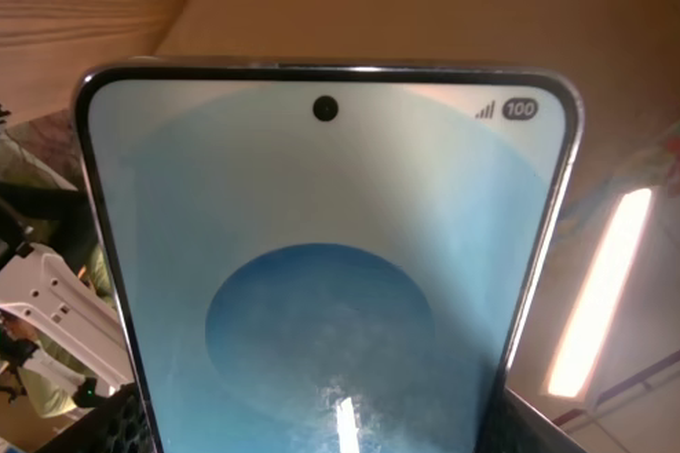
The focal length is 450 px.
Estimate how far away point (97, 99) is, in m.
0.065
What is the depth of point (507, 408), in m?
0.084
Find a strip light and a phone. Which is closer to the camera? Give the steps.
Strip light: at (588, 324), depth ≈ 182.7 cm
Phone: at (325, 198), depth ≈ 7.1 cm
Compare the depths: 7.1 < 182.7
Closer: phone
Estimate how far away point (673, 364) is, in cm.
186.1
